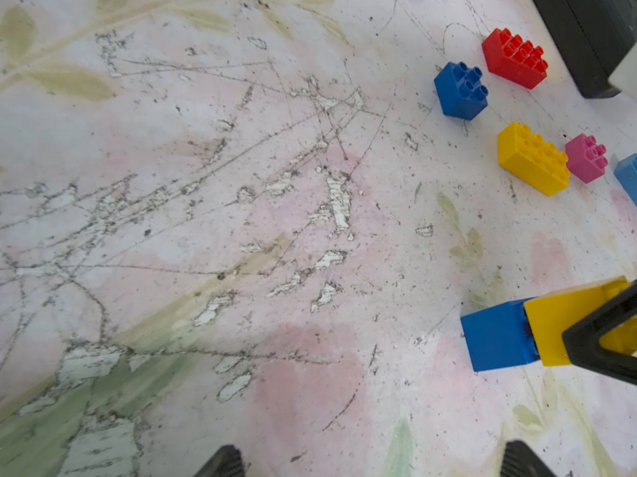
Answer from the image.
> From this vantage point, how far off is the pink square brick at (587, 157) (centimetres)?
Roughly 32.2 cm from the viewpoint.
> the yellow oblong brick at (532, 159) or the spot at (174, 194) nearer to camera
the spot at (174, 194)
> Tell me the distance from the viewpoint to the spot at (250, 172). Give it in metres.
The camera is 0.197 m from the spot at (250, 172).
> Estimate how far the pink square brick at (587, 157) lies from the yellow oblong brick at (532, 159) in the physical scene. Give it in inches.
The distance is about 3.7 in.
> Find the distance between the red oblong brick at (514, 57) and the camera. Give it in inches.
12.9 in.
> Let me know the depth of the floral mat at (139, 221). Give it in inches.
Roughly 6.6 in.
